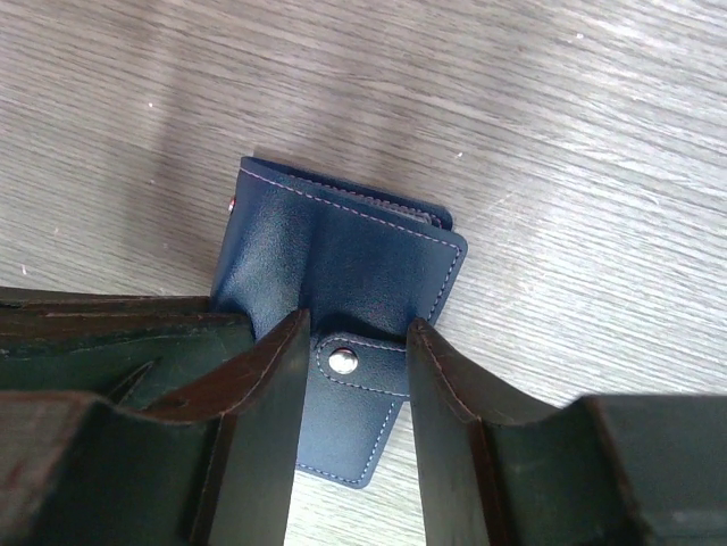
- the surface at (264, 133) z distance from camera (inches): 5.9
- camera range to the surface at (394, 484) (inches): 7.3
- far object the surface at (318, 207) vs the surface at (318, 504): surface at (318, 504)
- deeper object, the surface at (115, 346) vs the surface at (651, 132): surface at (651, 132)
